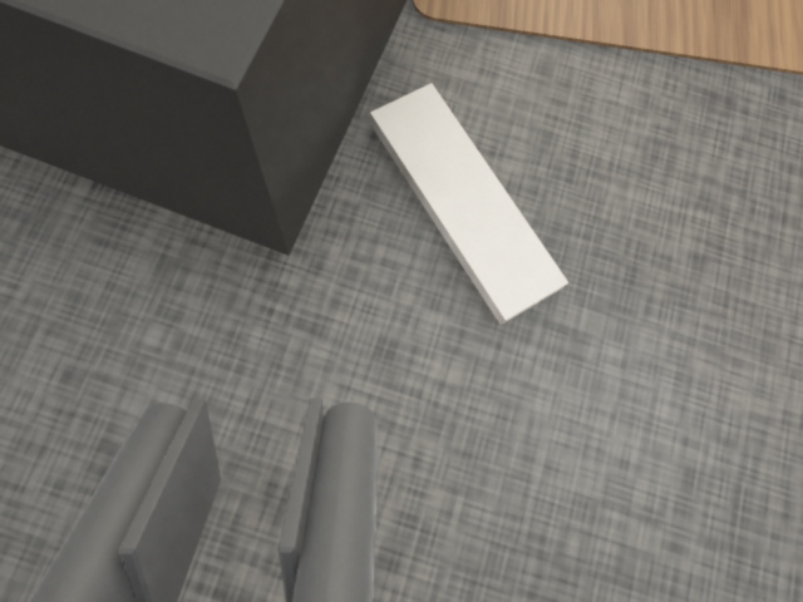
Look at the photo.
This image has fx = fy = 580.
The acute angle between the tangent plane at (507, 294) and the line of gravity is 90 degrees.
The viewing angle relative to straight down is 16 degrees.
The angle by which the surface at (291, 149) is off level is 90 degrees.
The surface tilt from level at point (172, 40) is 0 degrees.
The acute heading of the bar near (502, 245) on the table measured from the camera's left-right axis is 59 degrees.
